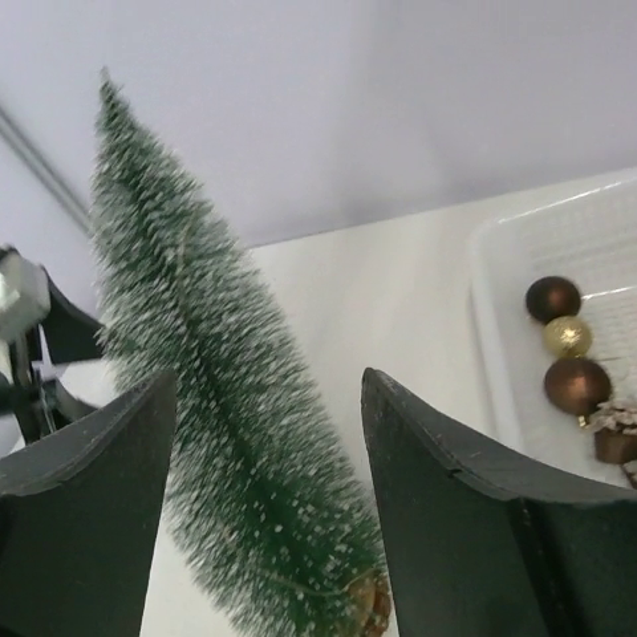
Measured across, the brown bauble located at (x=576, y=384) comes to 4.4cm.
In this image, the depth of the tree located at (x=275, y=531) is roughly 30.4cm.
